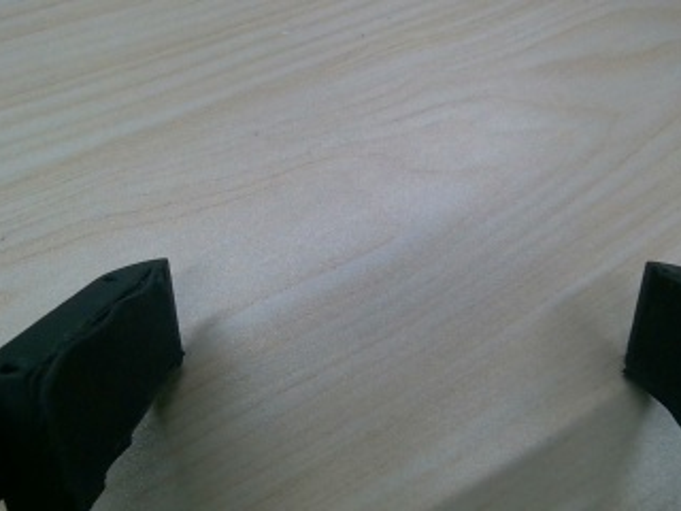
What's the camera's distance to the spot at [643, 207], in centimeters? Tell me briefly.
Approximately 10.9 cm.

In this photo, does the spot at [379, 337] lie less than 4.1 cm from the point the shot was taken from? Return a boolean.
false

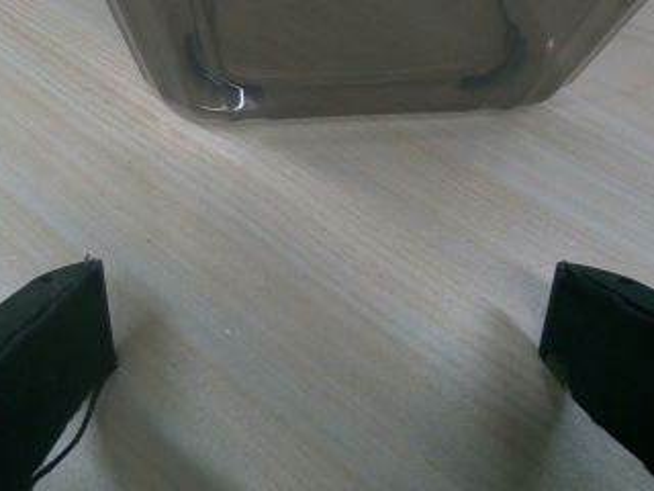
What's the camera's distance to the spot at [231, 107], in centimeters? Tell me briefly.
Approximately 12.5 cm.

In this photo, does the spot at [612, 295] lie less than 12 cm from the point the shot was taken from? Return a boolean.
true

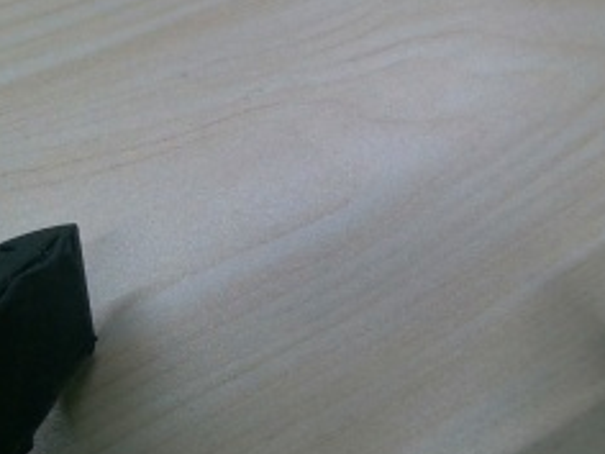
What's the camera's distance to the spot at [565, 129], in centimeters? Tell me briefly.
Approximately 11.5 cm.

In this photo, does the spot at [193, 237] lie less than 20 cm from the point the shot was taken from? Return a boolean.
true

